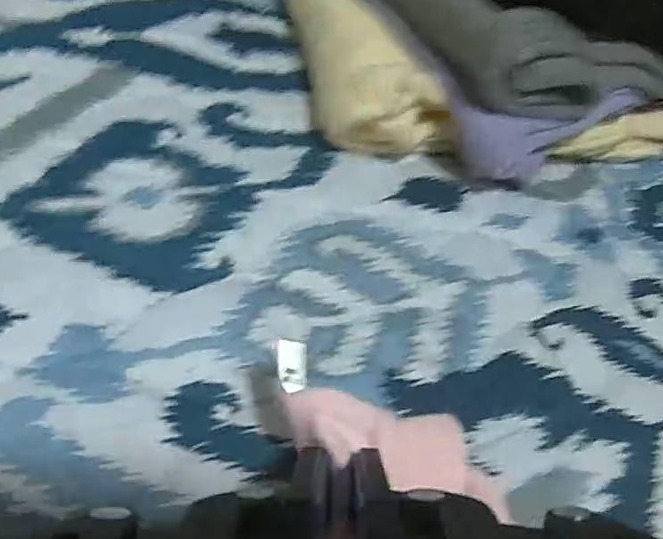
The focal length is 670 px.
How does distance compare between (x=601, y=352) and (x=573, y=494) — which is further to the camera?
(x=601, y=352)

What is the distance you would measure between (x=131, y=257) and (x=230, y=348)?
1.77 inches

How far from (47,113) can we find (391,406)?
169mm

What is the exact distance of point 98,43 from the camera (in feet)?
0.91

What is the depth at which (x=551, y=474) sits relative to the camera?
8.30 inches

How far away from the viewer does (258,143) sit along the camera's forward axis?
10.58 inches

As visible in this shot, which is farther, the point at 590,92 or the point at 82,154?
the point at 590,92

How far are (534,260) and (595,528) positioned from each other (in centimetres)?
20.7

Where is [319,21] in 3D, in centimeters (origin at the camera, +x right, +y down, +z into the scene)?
(-0.6, -11.9, 30.6)

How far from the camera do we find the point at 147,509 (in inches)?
6.12

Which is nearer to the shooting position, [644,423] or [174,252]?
[174,252]

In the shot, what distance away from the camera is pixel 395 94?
0.27 m

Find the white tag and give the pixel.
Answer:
(289, 361)

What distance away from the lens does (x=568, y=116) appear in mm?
298

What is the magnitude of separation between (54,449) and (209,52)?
0.21m

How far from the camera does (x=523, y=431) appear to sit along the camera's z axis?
0.719 ft

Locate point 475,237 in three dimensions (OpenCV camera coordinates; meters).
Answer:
(0.061, -0.014, 0.280)

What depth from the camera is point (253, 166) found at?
0.847 feet
